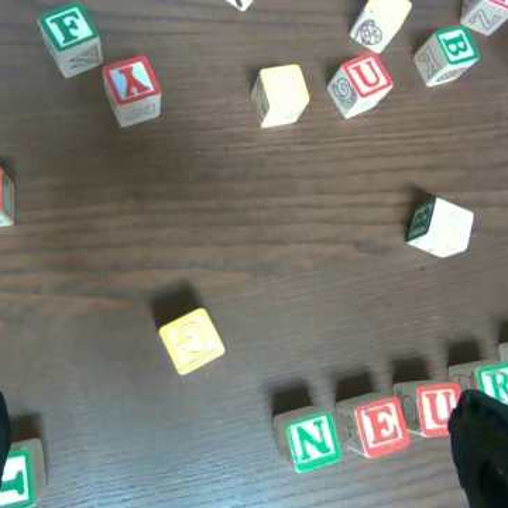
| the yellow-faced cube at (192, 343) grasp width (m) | 0.03 |
